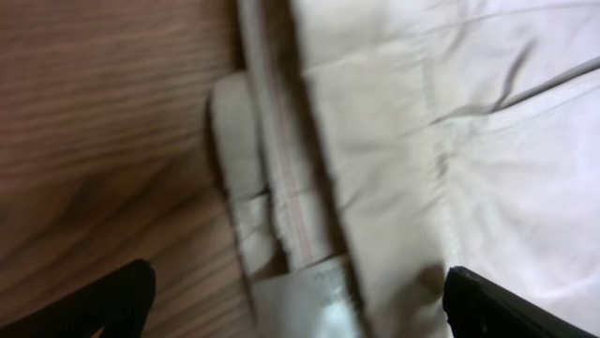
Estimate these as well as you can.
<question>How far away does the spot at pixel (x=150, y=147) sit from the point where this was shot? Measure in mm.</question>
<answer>About 134 millimetres</answer>
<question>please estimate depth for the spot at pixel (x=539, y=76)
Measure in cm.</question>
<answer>About 18.4 centimetres</answer>
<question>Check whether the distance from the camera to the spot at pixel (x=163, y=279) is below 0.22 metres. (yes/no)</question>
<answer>Yes</answer>
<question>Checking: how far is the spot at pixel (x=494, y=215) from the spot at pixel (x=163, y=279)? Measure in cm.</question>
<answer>About 18.3 centimetres</answer>
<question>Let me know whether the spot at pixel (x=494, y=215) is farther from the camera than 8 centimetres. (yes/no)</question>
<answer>Yes</answer>
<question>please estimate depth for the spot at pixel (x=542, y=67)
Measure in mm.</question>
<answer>About 184 millimetres</answer>
